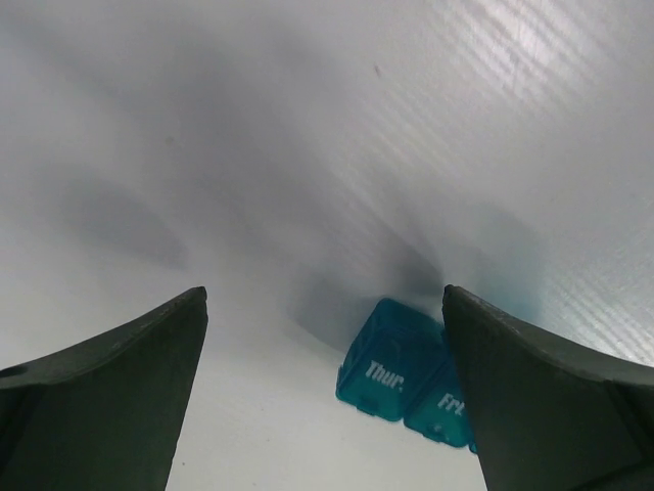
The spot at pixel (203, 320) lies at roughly 145 millimetres from the camera.
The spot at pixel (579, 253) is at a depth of 143 millimetres.
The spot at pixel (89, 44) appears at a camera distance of 127 millimetres.
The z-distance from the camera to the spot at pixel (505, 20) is 115 millimetres.
